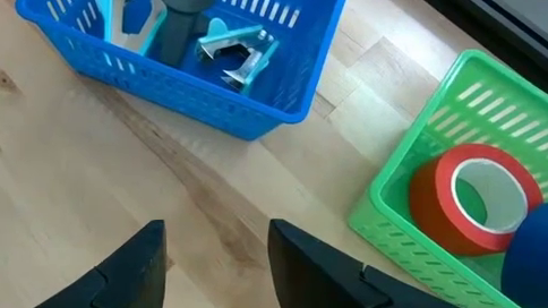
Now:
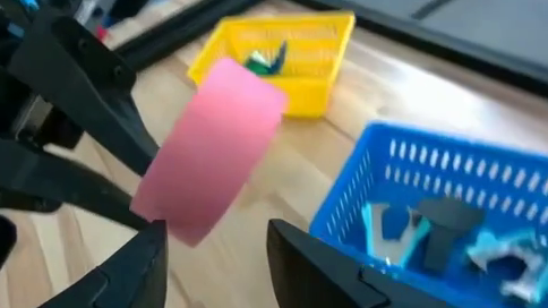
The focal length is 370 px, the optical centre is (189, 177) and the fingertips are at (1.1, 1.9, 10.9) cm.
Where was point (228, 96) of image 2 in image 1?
out of view
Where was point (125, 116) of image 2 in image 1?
out of view
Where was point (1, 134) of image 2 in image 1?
out of view
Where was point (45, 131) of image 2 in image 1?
out of view
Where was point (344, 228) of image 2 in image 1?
[82, 21]
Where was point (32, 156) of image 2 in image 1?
out of view
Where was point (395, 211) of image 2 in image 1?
[138, 3]
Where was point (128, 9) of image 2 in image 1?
out of view
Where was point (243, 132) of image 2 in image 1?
out of view
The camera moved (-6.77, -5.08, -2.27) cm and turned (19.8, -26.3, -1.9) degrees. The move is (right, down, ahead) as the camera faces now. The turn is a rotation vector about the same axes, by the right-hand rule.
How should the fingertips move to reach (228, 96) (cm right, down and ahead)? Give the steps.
Same point in image 1: out of view, so can't triangulate
Depth ≈ 10.1 cm
Right of the camera = (x - centre x) · depth / focal length = (228 - 189) · 10.1 / 370 = 1.1 cm
Down from the camera = (y - centre y) · depth / focal length = (96 - 177) · 10.1 / 370 = -2.2 cm
Offset = (right, down, depth) - fingertips = (1.1, -2.2, 10.1) - (1.1, 1.9, 10.9) = (0.0, -4.1, -0.8) cm
Between the fingers? no
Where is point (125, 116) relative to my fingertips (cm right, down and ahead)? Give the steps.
Same point in image 1: out of view, so can't triangulate
Depth ≈ 13.9 cm
Right of the camera = (x - centre x) · depth / focal length = (125 - 189) · 13.9 / 370 = -2.4 cm
Down from the camera = (y - centre y) · depth / focal length = (116 - 177) · 13.9 / 370 = -2.3 cm
Offset = (right, down, depth) - fingertips = (-2.4, -2.3, 13.9) - (1.1, 1.9, 10.9) = (-3.5, -4.2, 3.0) cm
Between the fingers? no
